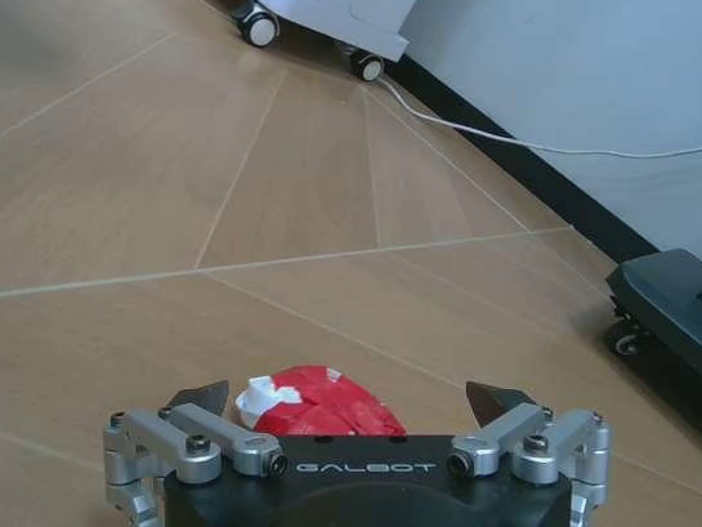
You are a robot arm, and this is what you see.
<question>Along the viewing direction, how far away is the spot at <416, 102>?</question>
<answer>Maybe 43 inches.</answer>
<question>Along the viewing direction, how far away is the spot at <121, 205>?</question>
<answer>Maybe 12 inches.</answer>
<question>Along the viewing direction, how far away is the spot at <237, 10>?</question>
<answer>Maybe 29 inches.</answer>
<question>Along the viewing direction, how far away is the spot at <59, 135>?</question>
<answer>Maybe 13 inches.</answer>
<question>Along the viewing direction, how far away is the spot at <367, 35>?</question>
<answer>Maybe 35 inches.</answer>
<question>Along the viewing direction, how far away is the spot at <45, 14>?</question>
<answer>Maybe 18 inches.</answer>
